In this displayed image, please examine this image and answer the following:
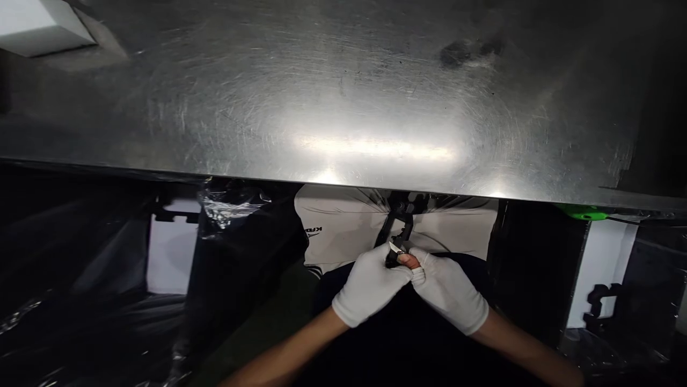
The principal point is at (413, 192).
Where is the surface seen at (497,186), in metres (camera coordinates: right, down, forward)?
(0.111, -0.010, 0.231)

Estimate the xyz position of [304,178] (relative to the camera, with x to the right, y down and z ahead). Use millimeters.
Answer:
(-123, -21, 198)

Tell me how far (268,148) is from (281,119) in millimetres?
43

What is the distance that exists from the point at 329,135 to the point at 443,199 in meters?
0.264

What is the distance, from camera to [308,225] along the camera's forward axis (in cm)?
33.9

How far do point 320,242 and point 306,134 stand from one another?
10.03 inches

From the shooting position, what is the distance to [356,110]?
0.198 m

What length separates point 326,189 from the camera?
0.329 meters

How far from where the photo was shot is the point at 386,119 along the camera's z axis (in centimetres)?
20.4

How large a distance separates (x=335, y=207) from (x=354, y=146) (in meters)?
0.184

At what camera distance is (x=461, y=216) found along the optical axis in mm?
364

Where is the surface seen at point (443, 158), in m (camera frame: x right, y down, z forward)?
(0.037, -0.055, 0.216)

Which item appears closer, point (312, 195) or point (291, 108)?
point (291, 108)

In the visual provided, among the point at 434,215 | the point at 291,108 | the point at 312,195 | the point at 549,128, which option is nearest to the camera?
the point at 291,108

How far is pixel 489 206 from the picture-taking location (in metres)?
0.374

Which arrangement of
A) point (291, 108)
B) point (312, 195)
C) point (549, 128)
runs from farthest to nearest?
point (312, 195) > point (549, 128) > point (291, 108)

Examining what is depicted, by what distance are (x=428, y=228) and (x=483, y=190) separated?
18.0 cm

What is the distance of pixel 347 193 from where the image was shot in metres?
0.340

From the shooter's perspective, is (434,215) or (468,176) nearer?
(468,176)

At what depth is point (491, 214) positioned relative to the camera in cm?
38.4

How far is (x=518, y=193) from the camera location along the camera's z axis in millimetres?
237

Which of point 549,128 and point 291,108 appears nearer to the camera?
point 291,108

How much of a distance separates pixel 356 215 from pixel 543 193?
31.0 cm
